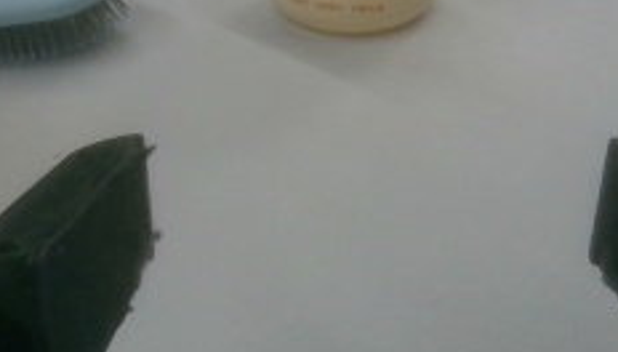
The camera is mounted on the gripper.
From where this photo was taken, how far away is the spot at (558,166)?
The estimated depth of the spot at (558,166) from the camera is 242 mm.

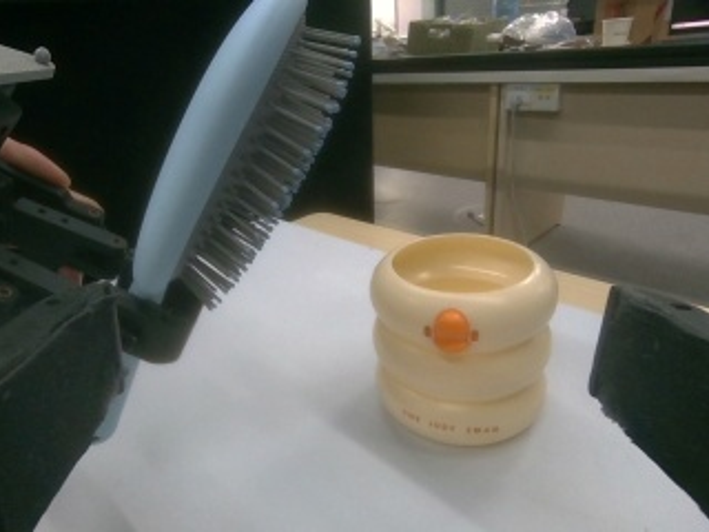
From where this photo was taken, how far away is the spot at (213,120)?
The estimated depth of the spot at (213,120) from the camera is 137 mm.

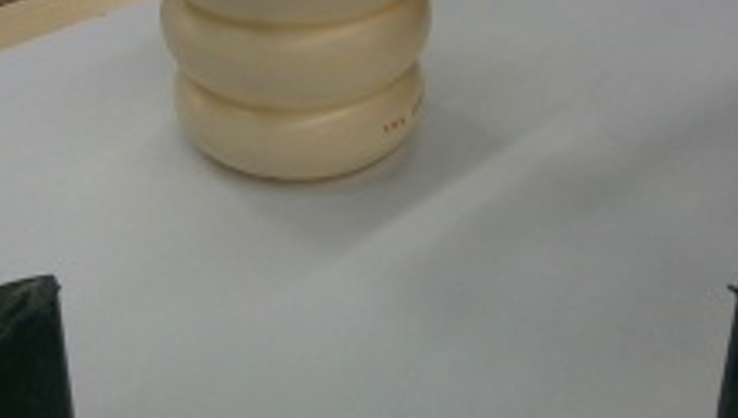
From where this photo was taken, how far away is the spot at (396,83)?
The estimated depth of the spot at (396,83) from the camera is 283 mm.

